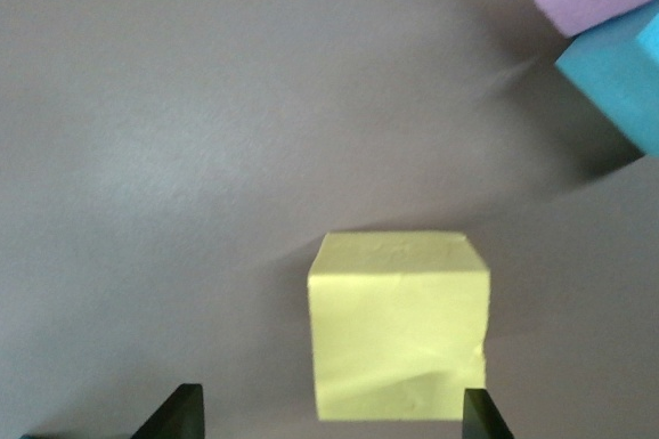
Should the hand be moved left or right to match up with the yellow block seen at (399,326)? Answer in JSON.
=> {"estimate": "right"}
